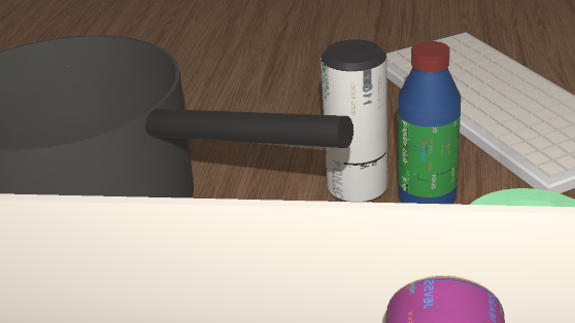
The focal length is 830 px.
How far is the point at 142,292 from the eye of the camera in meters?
0.563

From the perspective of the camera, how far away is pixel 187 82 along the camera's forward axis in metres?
0.927

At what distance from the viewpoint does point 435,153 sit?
661 mm

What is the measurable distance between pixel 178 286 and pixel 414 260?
0.158 metres

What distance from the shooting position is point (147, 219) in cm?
52.8

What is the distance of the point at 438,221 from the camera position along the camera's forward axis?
0.497 metres

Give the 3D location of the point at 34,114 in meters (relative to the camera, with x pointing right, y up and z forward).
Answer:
(-0.236, 0.044, 0.786)

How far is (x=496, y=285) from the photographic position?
0.518 m

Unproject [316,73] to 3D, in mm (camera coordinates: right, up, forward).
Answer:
(33, 99, 926)

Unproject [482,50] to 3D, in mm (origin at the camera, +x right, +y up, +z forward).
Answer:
(218, 124, 909)

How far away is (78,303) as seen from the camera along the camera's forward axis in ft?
1.892

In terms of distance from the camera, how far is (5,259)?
0.564 meters

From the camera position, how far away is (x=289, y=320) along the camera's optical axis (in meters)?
0.558
